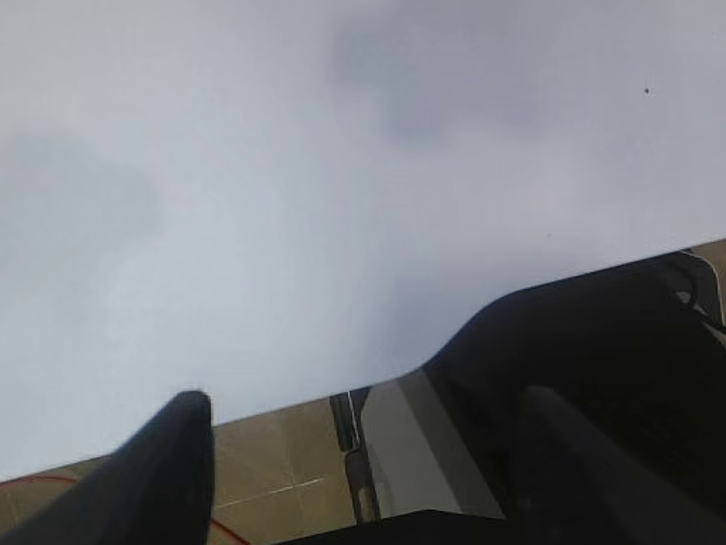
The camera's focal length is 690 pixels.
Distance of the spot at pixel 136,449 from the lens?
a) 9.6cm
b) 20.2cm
a)
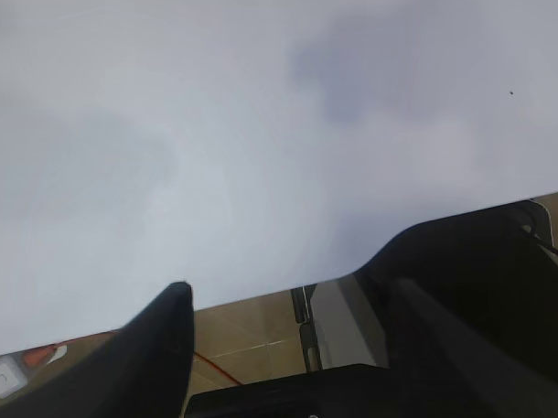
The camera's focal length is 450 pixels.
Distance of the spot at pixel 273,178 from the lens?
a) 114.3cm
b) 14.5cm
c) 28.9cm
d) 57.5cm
c)
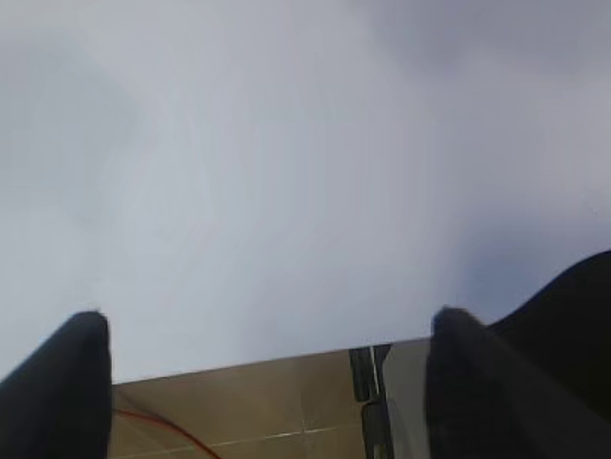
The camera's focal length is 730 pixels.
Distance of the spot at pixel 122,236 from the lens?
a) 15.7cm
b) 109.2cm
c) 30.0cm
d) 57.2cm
c)
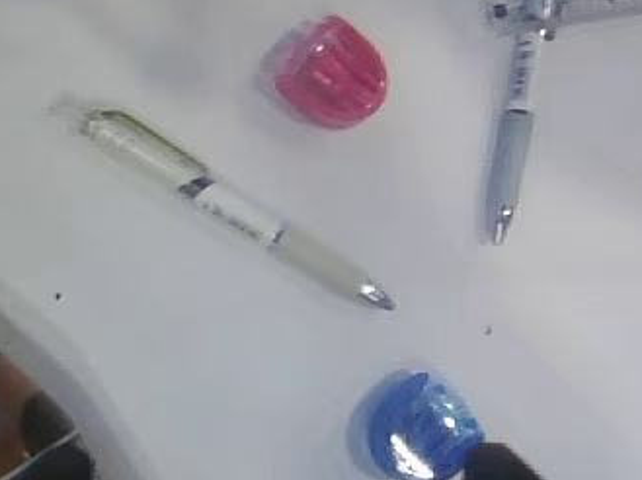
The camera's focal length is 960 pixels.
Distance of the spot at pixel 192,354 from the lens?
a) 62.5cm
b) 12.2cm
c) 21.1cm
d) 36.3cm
d)
